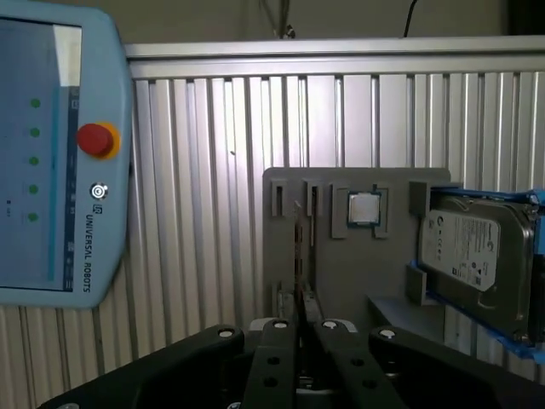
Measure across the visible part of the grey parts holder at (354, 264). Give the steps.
Physical span ≈ 17.4 cm
Edge pixels: (356, 168), (356, 325)
Span in the image = 325 - 168 = 157 px
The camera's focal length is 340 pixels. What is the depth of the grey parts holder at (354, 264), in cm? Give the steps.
Distance = focal length · physical span / span in the image = 340 · 17.4 / 157 = 37.7 cm
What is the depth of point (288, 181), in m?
0.357
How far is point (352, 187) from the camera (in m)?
0.359
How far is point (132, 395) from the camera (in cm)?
7.9
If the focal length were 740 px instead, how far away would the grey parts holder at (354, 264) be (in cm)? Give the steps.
Distance = focal length · physical span / span in the image = 740 · 17.4 / 157 = 82.0 cm
